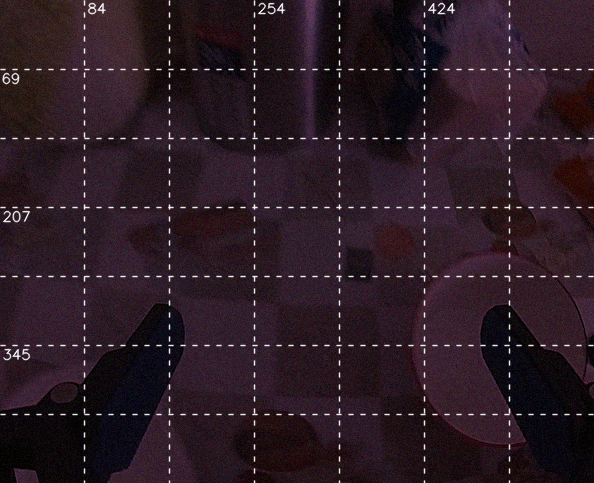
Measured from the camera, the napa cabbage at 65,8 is 0.183 meters away.
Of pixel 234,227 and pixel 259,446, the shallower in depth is pixel 259,446.
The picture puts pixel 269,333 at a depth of 0.261 meters.
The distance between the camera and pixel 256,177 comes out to 0.314 meters.
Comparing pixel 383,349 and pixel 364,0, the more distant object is pixel 364,0.
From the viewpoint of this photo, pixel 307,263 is 0.283 meters away.
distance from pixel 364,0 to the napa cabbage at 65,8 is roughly 0.238 meters
